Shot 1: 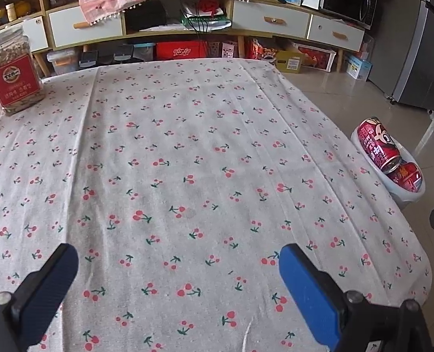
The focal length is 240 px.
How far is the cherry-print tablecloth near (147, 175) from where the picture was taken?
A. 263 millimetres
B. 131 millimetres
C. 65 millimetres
A

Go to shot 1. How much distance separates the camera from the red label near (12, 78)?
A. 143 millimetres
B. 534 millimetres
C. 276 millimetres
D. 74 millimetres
C

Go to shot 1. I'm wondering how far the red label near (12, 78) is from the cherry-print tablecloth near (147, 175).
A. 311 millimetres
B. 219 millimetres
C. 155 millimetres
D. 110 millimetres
A

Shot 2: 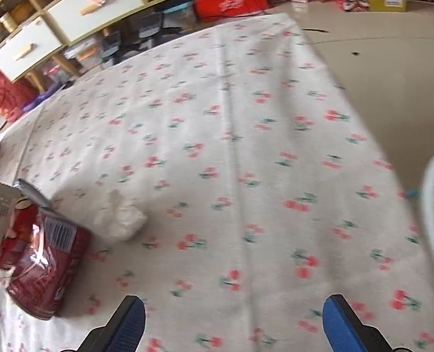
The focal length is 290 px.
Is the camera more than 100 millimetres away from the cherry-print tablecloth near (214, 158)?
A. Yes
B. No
A

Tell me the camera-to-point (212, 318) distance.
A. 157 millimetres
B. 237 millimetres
A

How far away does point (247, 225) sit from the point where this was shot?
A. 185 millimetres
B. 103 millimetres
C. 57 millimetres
A

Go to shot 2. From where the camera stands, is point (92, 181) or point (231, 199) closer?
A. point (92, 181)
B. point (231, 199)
B

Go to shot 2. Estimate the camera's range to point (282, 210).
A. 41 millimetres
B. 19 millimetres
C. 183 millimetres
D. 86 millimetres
C

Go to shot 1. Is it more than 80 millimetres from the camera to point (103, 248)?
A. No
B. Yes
B

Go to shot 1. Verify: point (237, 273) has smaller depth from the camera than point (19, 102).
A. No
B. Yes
B

